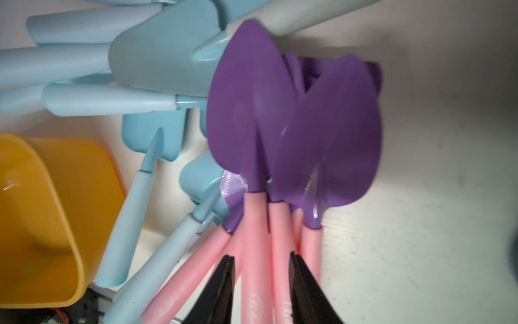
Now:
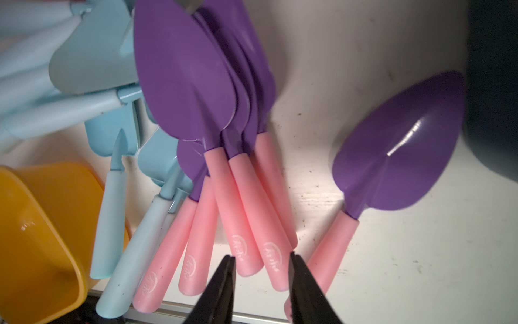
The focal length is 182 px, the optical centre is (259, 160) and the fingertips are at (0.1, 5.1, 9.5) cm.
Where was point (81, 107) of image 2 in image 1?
[132, 100]
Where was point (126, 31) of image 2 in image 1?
[209, 41]
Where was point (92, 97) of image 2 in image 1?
[148, 94]
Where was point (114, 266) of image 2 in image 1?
[126, 275]
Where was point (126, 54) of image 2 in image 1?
[199, 62]
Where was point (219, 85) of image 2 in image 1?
[283, 132]
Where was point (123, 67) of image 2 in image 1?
[192, 74]
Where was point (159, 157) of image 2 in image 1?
[200, 176]
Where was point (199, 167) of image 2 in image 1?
[239, 198]
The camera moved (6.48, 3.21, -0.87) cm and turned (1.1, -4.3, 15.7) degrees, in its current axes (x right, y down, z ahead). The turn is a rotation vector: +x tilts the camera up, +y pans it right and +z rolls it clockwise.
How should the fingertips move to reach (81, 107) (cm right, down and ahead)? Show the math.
In image 1: (132, 100)
Lens distortion: small
Corrected for the turn = (132, 100) rotated by (-1.1, 4.3, -15.7) degrees = (142, 139)
Shift in x = 142 − 81 = 61 px
Pixels from centre = 142 − 259 = -117 px
Depth = (focal length × move right − pixels from centre × move ahead) / shift = (182 × 6.48 − (-117) × (-0.87)) / 61 = (1179.36 − 101.79) / 61 = 1077.57 / 61 = 17.7 cm
Right of the camera ≈ -17.5 cm
Down from the camera ≈ -4.8 cm
From the fingertips = (right, down, depth) − fingertips = (-17.5, -4.8, 17.7) − (0.1, 5.1, 9.5) = (-17.6, -9.9, 8.2) cm
Is that point where the fingertips would close? no
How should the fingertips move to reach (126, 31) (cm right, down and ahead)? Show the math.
In image 1: (209, 41)
Lens distortion: small
Corrected for the turn = (209, 41) rotated by (-1.1, 4.3, -15.7) degrees = (195, 64)
Shift in x = 195 − 126 = 69 px
Pixels from centre = 195 − 259 = -64 px
Depth = (focal length × move right − pixels from centre × move ahead) / shift = (182 × 6.48 − (-64) × (-0.87)) / 69 = (1179.36 − 55.68) / 69 = 1123.68 / 69 = 16.3 cm
Right of the camera ≈ -12.0 cm
Down from the camera ≈ -10.8 cm
From the fingertips = (right, down, depth) − fingertips = (-12.0, -10.8, 16.3) − (0.1, 5.1, 9.5) = (-12.1, -15.9, 6.8) cm
Is that point where the fingertips would close? no
